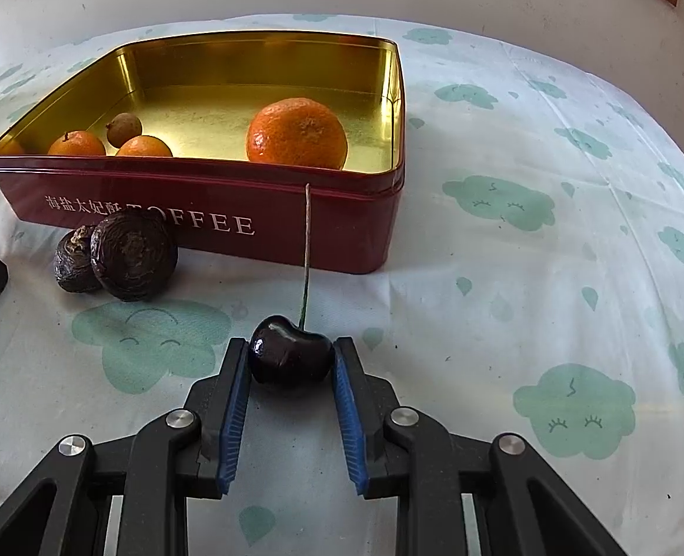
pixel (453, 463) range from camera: 0.065 m
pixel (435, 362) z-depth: 0.133 m
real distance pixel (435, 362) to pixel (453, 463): 0.069 m
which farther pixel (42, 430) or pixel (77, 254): pixel (77, 254)
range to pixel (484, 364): 0.133 m
